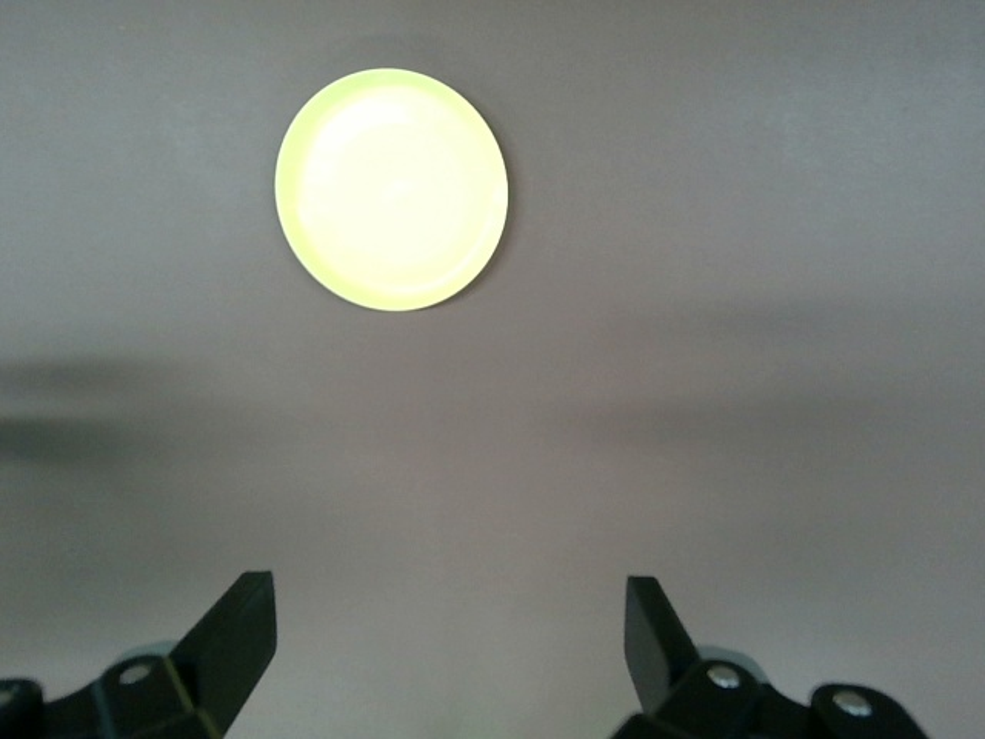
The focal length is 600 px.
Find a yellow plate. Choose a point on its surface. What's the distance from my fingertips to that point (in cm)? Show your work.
Where the fingertips would meet: pixel (457, 588), depth: about 16.4 cm
Yellow plate: pixel (393, 188), depth: about 48.0 cm
Forward = object depth - fingertip depth = 48.0 - 16.4 = 31.6 cm
Right of the fingertips: about -7.3 cm
Down from the fingertips: about -20.8 cm
Total distance = sqrt(forward^2 + right^2 + down^2) = sqrt(31.6^2 + (-7.3)^2 + (-20.8)^2) = 38.5 cm
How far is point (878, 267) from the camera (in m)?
0.495
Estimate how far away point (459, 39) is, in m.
0.454
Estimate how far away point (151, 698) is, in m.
0.100
